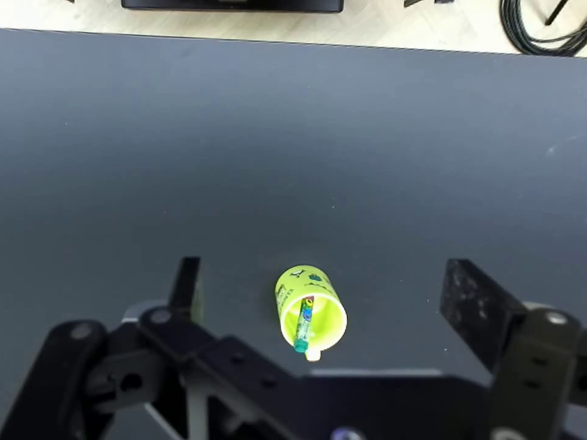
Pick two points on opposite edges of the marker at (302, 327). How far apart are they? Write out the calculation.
Real size ≈ 7.4 cm
Edge pixels: (300, 352), (306, 297)
Size in pixels = √((306 - 300)² + (352 - 297)²) = 55 px
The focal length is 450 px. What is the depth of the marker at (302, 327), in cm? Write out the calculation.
Distance = focal length × real size / size in pixels = 450 × 7.4 / 55 = 60.5 cm
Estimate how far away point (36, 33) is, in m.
0.562
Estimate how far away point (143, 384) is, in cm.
11.6
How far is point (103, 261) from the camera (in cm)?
65.8
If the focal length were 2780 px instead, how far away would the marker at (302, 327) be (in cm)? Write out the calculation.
Distance = focal length × real size / size in pixels = 2780 × 7.4 / 55 = 374.0 cm
